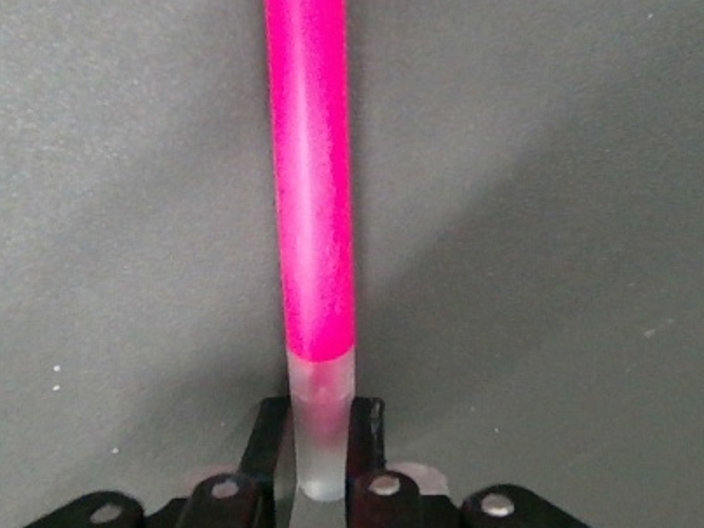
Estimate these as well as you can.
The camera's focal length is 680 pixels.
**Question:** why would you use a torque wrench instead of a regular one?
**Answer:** It lets you tighten a bolt to a set torque so you don't over- or under-tighten it.

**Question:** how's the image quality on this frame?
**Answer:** Soft and a bit grainy

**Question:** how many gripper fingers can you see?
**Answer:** There are two gripper fingers in view.

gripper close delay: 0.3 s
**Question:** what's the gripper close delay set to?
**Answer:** The gripper close delay is 0.3 s.

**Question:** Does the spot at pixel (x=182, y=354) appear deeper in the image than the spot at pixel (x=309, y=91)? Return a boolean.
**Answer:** true

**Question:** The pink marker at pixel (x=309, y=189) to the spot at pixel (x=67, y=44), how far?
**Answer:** It's about 5.9 cm.

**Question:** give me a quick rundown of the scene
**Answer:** A bright pink stick-like object with a frosted, see-through end runs from the top of the frame down between the black gripper fingers. The background is a plain grey surface with a few small white specks and some soft shadows.

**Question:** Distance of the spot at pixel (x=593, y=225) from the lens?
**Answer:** Around 15.9 cm.

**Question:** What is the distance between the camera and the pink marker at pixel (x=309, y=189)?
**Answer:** 13.6 cm.

